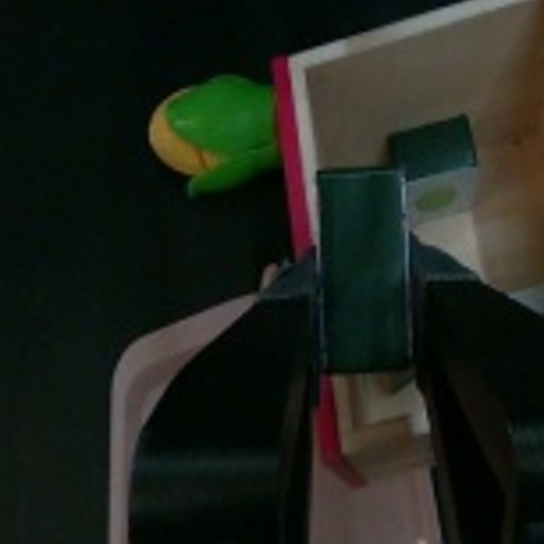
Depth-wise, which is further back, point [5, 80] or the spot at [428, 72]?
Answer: point [5, 80]
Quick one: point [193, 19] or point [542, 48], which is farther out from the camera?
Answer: point [193, 19]
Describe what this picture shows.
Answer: A black gripper holds a dark green block over a wooden box with a pinkish-red edge, with a toy ear of corn and a pale pink container nearby on a dark surface.
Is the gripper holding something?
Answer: Yes, the gripper is holding something.
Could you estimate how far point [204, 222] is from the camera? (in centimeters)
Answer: about 31.3 centimeters
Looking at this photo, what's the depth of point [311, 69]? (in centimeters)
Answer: about 20.4 centimeters
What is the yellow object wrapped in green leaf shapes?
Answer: A toy ear of corn
